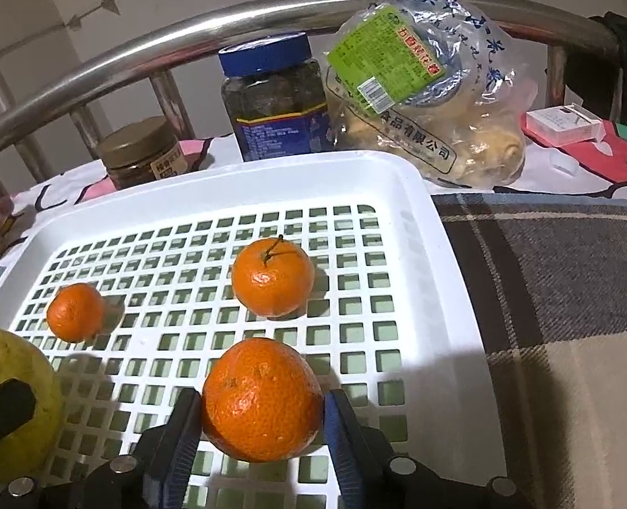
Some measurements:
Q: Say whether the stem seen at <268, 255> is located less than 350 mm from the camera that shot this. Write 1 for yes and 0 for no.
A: 1
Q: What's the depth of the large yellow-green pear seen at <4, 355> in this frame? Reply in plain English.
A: I'd say 102 mm.
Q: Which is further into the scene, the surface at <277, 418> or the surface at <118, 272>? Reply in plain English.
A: The surface at <118, 272> is more distant.
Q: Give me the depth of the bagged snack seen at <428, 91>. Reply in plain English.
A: 225 mm from the camera.
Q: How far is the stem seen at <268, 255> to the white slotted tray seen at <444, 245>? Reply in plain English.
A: About 83 mm, straight-line.
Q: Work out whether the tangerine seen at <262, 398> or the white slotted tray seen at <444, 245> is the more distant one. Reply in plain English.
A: The white slotted tray is the more distant one.
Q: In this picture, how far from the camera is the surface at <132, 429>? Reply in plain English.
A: Looks like 132 mm.
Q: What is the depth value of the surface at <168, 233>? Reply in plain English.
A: 240 mm from the camera.
